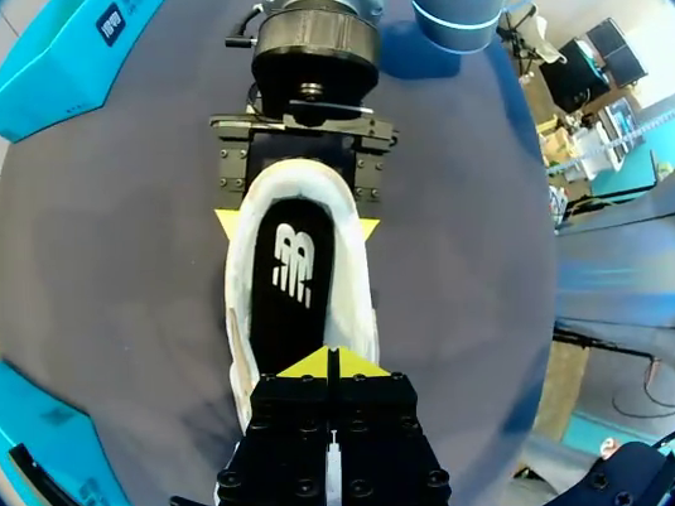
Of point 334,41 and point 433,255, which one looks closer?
point 334,41

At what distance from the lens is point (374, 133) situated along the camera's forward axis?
16.8cm

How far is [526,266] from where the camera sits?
28.3 cm

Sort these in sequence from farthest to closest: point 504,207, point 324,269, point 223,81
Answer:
point 504,207 > point 223,81 > point 324,269

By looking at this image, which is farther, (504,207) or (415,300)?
(504,207)

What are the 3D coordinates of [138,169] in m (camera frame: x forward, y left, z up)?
(0.217, 0.214, 0.088)

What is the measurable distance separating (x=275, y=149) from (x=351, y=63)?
0.16 meters

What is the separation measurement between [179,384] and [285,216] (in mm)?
201

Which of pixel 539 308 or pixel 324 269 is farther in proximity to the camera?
pixel 539 308

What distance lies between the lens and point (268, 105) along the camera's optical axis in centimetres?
15.2

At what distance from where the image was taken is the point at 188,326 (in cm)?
21.8

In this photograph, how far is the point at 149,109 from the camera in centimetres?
22.2

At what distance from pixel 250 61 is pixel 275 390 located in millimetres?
330

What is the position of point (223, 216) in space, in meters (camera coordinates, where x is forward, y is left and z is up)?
(0.174, 0.079, 0.025)

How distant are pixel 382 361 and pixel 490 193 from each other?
0.23m

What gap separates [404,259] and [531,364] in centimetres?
25.8

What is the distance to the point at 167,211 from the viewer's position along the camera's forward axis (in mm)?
222

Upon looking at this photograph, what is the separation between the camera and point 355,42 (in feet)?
0.31

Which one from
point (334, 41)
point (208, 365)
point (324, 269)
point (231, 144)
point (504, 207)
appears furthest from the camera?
point (504, 207)

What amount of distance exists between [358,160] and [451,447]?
34.7cm

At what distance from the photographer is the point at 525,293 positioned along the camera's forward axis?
0.920ft

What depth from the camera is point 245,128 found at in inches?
6.32

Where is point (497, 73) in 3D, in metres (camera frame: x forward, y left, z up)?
(0.308, -0.267, 0.294)
